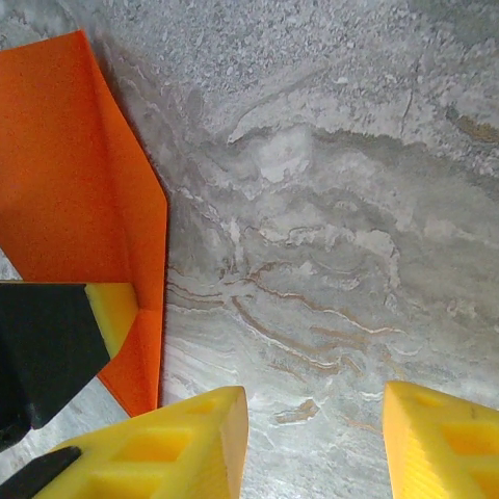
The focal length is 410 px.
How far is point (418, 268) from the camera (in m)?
0.110
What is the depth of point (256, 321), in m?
0.155
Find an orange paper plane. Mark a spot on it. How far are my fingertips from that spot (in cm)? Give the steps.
Where the fingertips would meet: at (315, 403), depth ≈ 9.3 cm
Orange paper plane: at (73, 202), depth ≈ 19.5 cm
Forward = object depth - fingertip depth = 19.5 - 9.3 = 10.2 cm
Right of the fingertips ≈ -11.6 cm
Down from the fingertips ≈ -5.8 cm
Straight-line distance = √(forward² + right² + down²) = √(10.2² + (-11.6)² + (-5.8)²) = 16.5 cm
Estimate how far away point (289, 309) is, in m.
0.143
